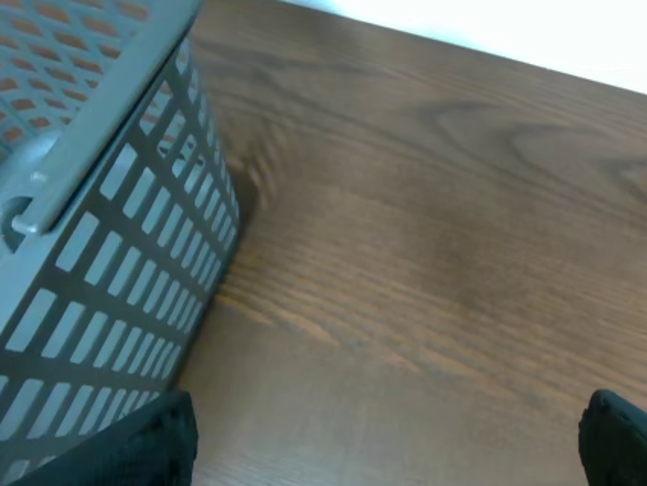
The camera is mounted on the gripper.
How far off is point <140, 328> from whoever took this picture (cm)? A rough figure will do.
It's about 31 centimetres away.
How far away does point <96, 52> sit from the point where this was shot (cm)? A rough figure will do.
It's 37 centimetres away.
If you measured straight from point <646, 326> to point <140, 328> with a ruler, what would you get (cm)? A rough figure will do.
It's about 41 centimetres.
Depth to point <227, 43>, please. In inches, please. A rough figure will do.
The depth is 22 inches.
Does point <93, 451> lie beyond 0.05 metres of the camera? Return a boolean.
True
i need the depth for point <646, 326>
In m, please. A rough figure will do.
Maybe 0.41 metres.
